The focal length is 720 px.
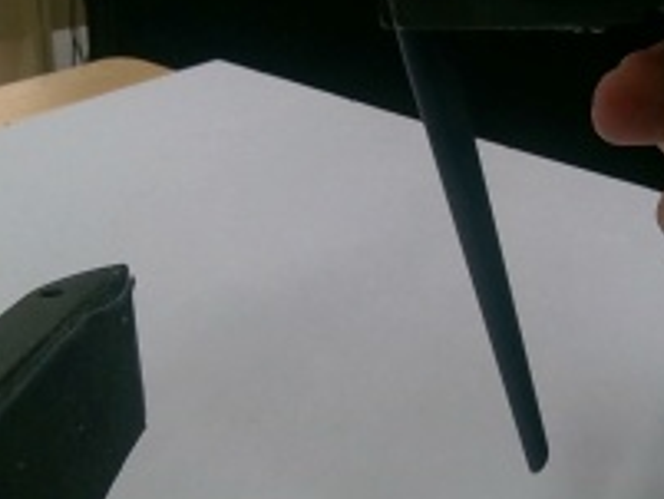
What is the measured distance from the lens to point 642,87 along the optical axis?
0.15 meters

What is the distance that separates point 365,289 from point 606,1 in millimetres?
224

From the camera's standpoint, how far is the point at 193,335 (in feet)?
0.93

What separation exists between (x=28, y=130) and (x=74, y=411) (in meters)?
0.40

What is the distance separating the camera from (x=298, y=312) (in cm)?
30.5

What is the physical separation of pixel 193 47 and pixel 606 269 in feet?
3.73

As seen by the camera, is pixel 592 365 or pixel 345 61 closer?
pixel 592 365

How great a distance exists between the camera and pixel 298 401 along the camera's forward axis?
0.26m

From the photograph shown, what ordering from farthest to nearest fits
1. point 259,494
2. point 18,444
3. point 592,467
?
point 592,467 → point 259,494 → point 18,444

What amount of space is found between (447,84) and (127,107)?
39.7 centimetres

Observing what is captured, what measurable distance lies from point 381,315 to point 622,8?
0.694 feet

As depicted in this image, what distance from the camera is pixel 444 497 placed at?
224 millimetres

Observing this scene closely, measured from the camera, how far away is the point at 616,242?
0.39 m

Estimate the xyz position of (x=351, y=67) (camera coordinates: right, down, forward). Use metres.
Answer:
(0.032, -0.272, 1.099)

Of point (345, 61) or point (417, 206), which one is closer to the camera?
point (417, 206)

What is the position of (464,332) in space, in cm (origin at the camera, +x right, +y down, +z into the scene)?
(5.7, 3.6, 30.3)

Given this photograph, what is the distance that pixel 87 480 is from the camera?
84 mm

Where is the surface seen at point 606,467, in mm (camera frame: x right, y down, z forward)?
(96, 76, 241)

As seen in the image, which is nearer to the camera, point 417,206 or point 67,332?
point 67,332

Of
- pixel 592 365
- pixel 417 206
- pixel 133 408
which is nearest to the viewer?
pixel 133 408

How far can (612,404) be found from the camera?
10.66 inches

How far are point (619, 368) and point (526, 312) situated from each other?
48 millimetres

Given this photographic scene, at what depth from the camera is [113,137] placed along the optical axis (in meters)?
0.44
